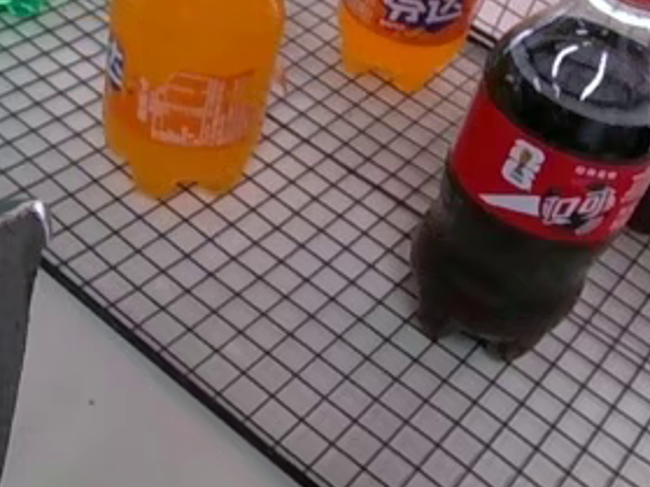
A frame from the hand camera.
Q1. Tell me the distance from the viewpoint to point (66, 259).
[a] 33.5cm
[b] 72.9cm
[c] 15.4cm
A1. a

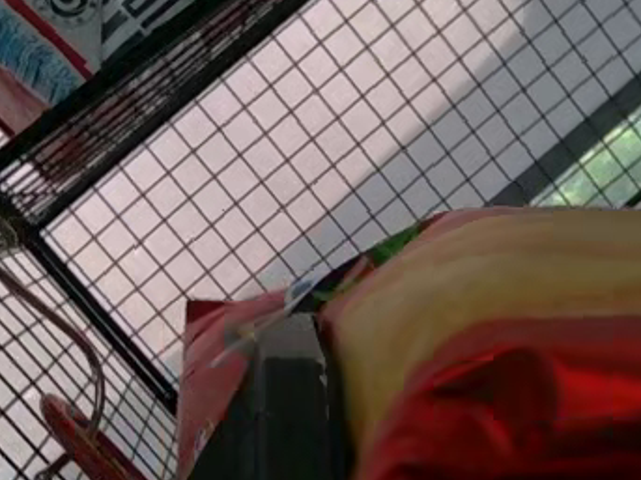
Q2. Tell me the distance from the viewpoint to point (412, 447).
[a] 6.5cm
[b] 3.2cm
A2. a

